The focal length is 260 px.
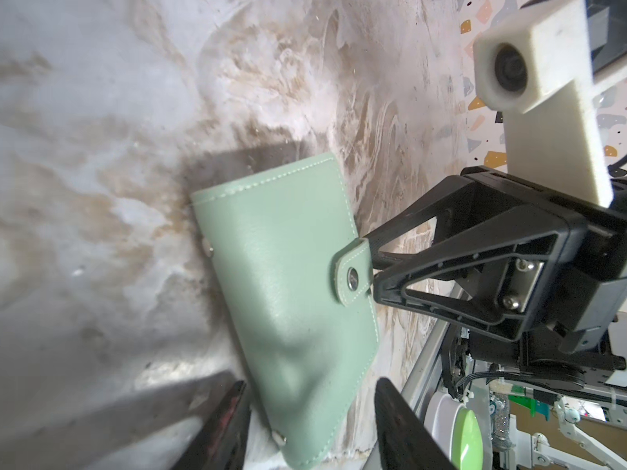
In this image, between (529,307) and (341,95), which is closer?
(529,307)

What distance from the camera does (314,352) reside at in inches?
3.93

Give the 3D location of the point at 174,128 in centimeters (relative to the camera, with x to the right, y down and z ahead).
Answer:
(-4.3, -3.0, 8.2)

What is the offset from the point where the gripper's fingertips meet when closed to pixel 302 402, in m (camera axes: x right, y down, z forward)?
(-0.002, 0.002, 0.003)

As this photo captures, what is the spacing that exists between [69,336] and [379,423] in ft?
0.303

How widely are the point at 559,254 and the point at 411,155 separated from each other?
0.168 meters

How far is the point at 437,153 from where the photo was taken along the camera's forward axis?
347 millimetres

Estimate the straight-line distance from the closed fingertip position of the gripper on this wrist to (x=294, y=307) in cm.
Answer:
3.1

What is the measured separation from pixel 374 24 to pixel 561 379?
38.8 centimetres

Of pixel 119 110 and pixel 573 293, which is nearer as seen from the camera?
pixel 119 110

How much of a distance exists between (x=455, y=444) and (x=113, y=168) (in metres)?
0.309

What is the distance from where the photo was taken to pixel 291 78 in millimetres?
127

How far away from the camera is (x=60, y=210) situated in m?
0.060

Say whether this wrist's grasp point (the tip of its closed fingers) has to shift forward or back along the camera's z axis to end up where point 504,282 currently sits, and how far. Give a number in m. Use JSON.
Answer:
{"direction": "forward", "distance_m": 0.039}

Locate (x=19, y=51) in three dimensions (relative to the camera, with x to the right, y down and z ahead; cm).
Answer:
(-6.3, -3.6, 5.8)

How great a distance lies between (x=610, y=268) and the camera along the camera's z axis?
11.0cm

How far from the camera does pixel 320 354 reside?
0.337 feet

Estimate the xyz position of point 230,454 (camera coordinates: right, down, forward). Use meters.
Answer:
(-0.023, 0.058, 0.072)

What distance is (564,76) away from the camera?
101mm

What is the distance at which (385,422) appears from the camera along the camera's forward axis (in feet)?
0.265

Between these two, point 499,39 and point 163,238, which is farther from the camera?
point 499,39

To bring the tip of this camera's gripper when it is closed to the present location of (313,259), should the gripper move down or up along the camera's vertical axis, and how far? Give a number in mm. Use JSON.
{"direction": "up", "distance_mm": 46}

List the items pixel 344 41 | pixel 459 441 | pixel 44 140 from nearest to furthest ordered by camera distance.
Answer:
1. pixel 44 140
2. pixel 344 41
3. pixel 459 441

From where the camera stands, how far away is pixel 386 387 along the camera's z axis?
0.282 feet

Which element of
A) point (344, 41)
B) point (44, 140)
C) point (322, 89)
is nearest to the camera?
point (44, 140)

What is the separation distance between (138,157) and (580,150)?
16.8 centimetres

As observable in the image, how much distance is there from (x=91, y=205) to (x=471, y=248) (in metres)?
0.138
